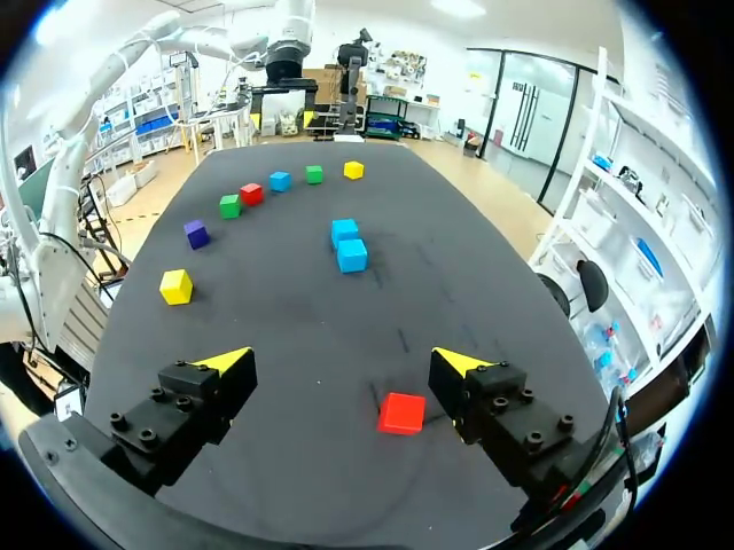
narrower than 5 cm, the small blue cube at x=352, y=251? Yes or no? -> Yes.
